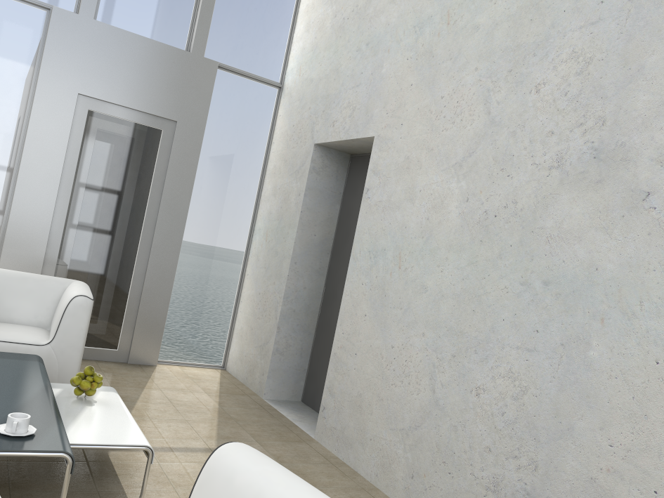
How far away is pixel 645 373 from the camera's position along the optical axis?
231cm

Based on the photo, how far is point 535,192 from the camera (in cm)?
292

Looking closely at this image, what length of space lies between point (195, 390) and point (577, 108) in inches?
137

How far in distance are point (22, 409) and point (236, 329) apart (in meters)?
3.25

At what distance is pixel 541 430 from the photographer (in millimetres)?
2659

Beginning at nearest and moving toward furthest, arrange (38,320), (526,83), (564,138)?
(564,138) → (526,83) → (38,320)

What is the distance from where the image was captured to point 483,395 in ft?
9.78

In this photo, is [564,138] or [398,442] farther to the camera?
[398,442]

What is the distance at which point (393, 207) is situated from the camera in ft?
12.8

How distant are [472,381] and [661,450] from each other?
3.21 feet

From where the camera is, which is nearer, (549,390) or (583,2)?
(549,390)

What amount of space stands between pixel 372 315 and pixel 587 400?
1.62 metres

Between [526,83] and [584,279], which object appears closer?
[584,279]

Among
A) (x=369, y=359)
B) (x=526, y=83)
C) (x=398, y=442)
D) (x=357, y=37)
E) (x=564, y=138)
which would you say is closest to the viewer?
(x=564, y=138)

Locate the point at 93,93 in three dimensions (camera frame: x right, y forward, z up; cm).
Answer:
(-190, 496, 124)

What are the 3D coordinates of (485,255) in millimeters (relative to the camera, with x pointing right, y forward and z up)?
(771, 3136, -32)

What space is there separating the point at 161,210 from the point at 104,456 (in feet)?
8.30

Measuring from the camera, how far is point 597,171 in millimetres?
2645

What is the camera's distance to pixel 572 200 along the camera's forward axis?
2732 millimetres

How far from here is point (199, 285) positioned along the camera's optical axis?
18.5 ft

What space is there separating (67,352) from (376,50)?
2.89 metres

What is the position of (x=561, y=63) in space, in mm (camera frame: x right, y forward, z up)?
(1079, 2922, 871)

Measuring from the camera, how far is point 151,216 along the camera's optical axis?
5.29 meters
